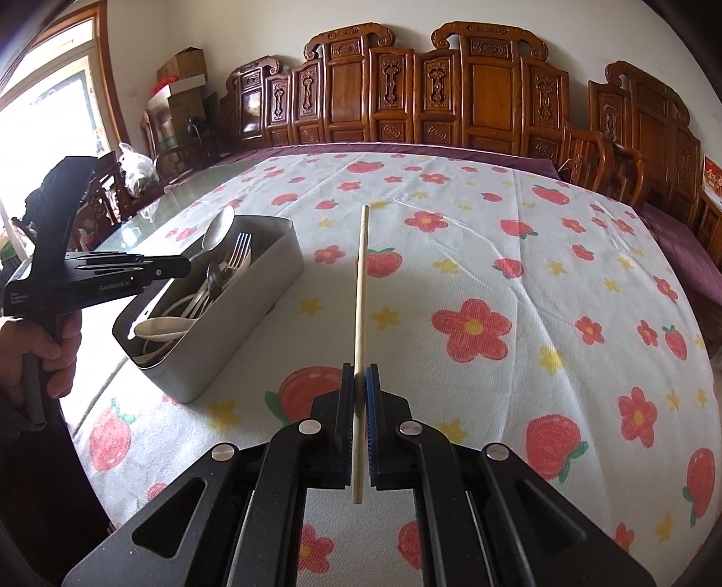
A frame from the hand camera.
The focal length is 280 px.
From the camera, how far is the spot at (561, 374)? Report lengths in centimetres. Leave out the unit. 17.2
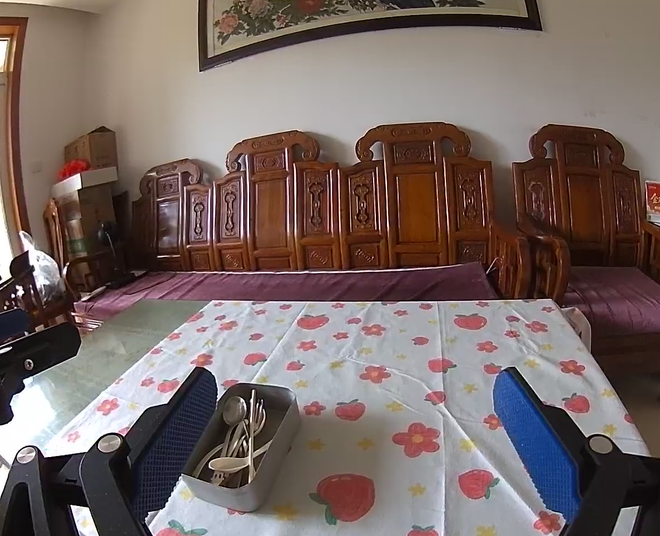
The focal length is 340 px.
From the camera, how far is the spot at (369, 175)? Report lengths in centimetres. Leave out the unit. 151.1
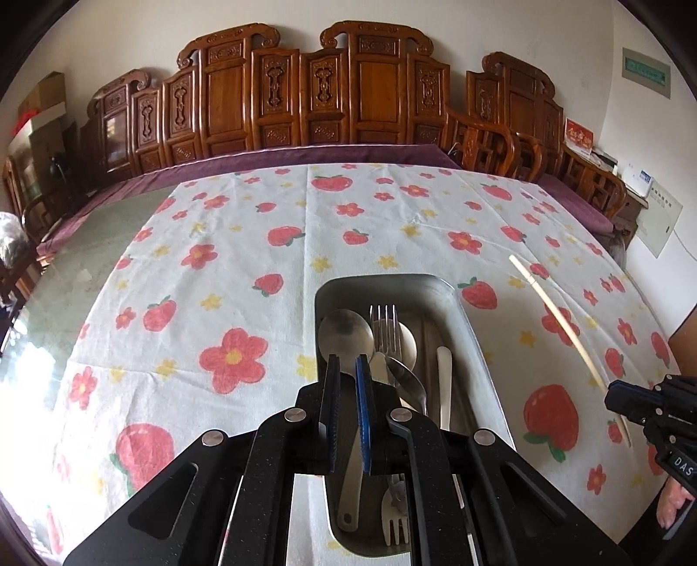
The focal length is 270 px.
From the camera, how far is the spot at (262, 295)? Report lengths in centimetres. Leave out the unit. 28.4
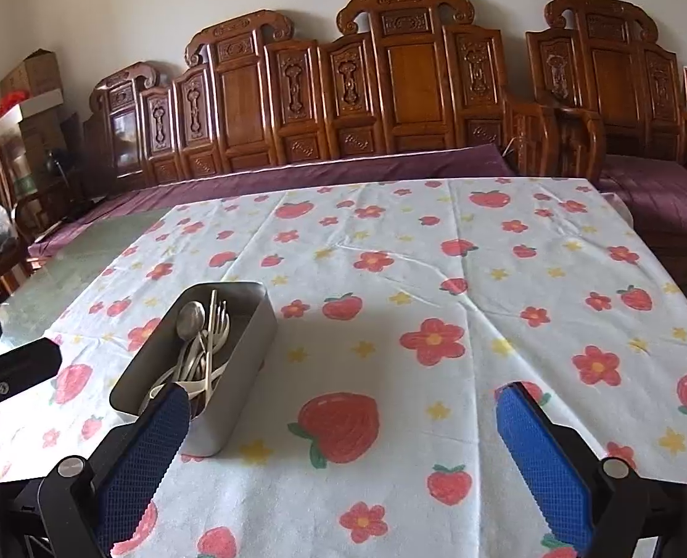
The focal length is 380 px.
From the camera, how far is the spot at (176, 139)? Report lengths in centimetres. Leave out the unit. 154.7
